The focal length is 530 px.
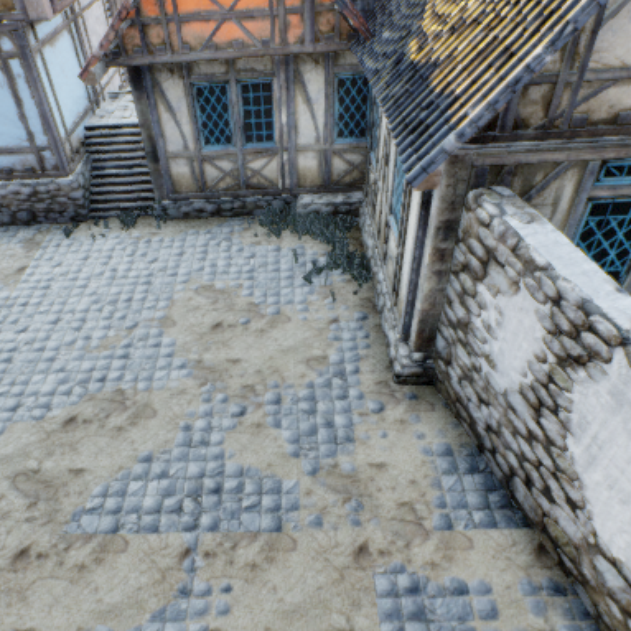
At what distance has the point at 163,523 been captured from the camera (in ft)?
20.3

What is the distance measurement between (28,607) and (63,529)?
2.99ft

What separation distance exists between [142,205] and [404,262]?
6.83m

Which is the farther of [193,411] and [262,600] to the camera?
[193,411]

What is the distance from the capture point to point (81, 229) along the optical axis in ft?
37.5

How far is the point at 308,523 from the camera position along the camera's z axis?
20.5 ft

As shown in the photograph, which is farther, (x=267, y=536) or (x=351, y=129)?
(x=351, y=129)

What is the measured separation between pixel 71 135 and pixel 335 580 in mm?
10668

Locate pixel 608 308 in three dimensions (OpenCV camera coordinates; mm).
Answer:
(2413, -42, 4703)

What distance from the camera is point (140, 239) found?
11.1 meters

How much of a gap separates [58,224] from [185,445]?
725 cm

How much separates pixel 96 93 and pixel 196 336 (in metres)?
8.21

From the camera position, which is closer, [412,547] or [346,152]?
[412,547]

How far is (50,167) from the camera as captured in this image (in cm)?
1108

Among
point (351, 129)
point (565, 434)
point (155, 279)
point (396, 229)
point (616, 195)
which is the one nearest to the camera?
point (565, 434)

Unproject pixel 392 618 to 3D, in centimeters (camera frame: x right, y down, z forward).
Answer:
(78, 316, 547)

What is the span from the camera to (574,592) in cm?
576

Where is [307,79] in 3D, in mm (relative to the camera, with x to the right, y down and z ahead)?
(-217, -4427, 10178)

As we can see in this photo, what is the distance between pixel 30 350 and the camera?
8478 mm

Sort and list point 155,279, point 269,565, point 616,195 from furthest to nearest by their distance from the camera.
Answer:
point 155,279 > point 616,195 > point 269,565

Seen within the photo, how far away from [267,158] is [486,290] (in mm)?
6545

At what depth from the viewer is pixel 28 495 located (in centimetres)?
642

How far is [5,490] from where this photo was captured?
6.47 metres
